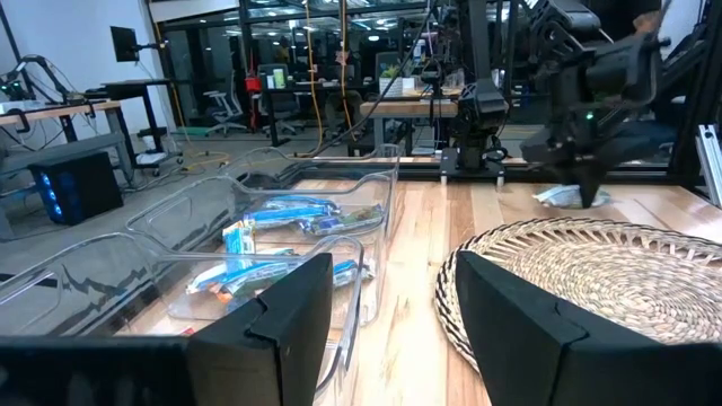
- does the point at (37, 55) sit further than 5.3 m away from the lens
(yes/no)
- No.
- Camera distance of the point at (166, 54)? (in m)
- 4.547 m.
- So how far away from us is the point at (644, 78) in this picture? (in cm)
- 43.2 cm.
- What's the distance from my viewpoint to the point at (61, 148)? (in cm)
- 303.0 cm.
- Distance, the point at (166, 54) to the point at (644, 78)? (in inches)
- 208.2 in.
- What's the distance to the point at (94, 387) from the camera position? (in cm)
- 3.6 cm.
